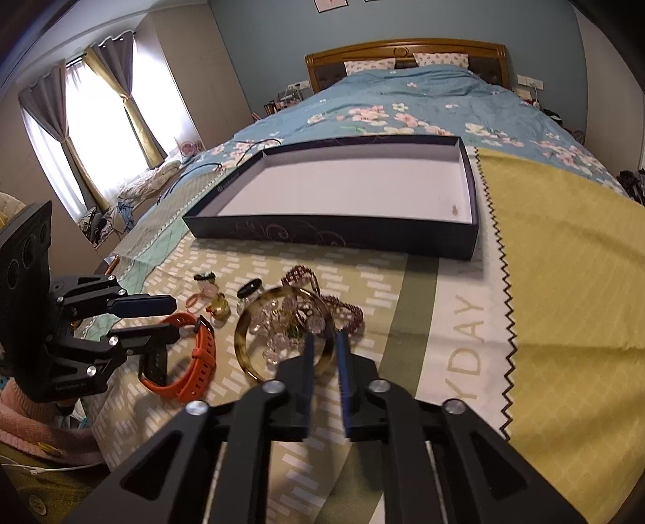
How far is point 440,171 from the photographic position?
237mm

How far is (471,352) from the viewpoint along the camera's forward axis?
0.112 meters

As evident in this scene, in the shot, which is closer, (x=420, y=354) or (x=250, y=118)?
(x=420, y=354)

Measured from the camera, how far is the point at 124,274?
0.280 m

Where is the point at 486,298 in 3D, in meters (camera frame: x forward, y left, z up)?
(0.129, -0.101, -0.012)

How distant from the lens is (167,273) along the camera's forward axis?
0.787 feet

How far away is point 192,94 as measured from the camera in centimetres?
168.5

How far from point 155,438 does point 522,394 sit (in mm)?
154

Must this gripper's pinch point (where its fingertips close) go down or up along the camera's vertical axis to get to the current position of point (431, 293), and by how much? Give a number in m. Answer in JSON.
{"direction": "up", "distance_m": 0.028}

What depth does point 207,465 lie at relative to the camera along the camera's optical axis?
0.164 ft

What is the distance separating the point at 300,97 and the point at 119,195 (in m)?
2.032

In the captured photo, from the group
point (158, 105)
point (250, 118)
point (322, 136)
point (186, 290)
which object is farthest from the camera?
point (250, 118)

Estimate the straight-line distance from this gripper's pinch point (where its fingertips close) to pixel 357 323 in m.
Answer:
0.024

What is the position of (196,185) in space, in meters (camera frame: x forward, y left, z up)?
(0.434, 0.262, 0.193)

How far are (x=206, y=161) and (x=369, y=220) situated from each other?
103.8 centimetres

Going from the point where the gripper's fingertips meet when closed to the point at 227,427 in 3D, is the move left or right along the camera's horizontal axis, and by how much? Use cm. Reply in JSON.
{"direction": "left", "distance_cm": 3.1}

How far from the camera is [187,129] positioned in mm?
1908

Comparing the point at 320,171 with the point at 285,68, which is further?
the point at 285,68

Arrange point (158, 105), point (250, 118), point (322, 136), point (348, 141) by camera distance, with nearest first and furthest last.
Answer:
point (348, 141) < point (322, 136) < point (158, 105) < point (250, 118)

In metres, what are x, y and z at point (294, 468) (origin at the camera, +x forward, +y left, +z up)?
(0.095, 0.014, -0.093)

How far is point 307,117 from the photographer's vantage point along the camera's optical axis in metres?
0.899

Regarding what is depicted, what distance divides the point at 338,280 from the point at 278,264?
5.7 cm

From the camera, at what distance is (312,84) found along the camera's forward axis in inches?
72.08

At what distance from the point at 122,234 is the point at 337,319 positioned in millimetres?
2194

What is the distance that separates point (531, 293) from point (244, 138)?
51.04 inches

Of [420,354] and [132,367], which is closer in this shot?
[420,354]

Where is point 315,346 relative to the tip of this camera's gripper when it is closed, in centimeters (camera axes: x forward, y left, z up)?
(0.3, 0.6, 0.0)
